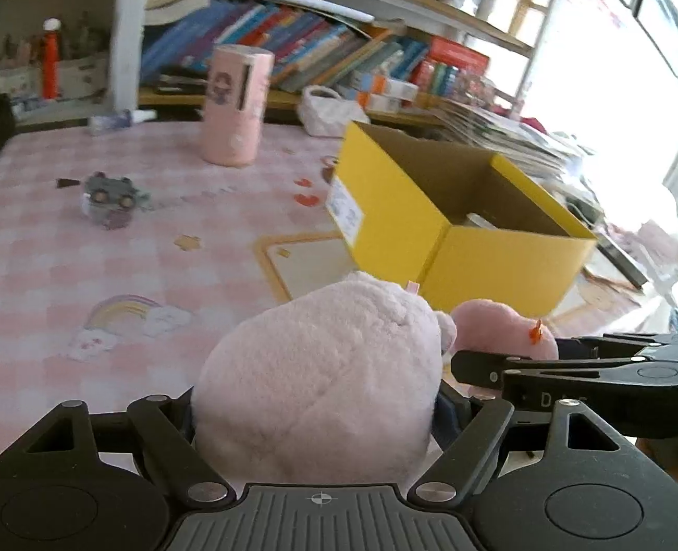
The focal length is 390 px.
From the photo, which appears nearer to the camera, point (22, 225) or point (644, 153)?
point (22, 225)

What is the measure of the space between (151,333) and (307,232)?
215mm

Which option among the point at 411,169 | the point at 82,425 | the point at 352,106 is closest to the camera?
the point at 82,425

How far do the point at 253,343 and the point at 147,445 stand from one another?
0.042 m

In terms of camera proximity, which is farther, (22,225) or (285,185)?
(285,185)

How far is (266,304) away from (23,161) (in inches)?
17.23

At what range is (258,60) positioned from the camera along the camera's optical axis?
42.9cm

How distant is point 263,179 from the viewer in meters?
0.506

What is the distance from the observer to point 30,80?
523 mm

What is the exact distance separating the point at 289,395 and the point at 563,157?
90.8 centimetres

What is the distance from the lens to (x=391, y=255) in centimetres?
34.6

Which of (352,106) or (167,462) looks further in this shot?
(352,106)

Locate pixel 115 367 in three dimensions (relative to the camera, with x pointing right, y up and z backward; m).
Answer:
(-0.159, -0.065, -0.240)

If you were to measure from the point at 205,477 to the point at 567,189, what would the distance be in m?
0.891

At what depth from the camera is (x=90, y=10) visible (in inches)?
22.19

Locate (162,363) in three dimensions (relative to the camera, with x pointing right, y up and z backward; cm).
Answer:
(-12.7, -6.3, -25.6)

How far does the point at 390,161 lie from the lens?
1.142ft

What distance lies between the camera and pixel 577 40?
1.186m

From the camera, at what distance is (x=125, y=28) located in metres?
0.457

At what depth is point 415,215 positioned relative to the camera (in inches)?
12.30

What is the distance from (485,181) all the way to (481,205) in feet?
0.124

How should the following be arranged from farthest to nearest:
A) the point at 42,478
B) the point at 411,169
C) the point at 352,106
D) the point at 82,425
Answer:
the point at 352,106 → the point at 411,169 → the point at 82,425 → the point at 42,478

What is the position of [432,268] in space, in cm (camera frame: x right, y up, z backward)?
(7.2, 0.6, -29.7)
